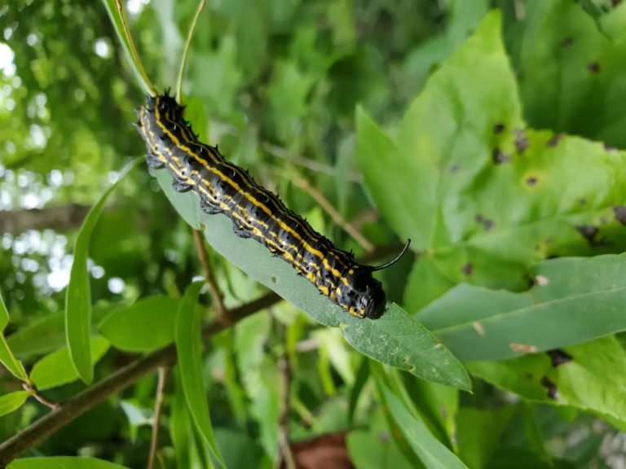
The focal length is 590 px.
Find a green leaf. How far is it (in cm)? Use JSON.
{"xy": [306, 297], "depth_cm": 8.6}
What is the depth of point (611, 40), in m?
0.11
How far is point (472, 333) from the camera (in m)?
0.10
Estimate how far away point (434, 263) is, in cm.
11.3
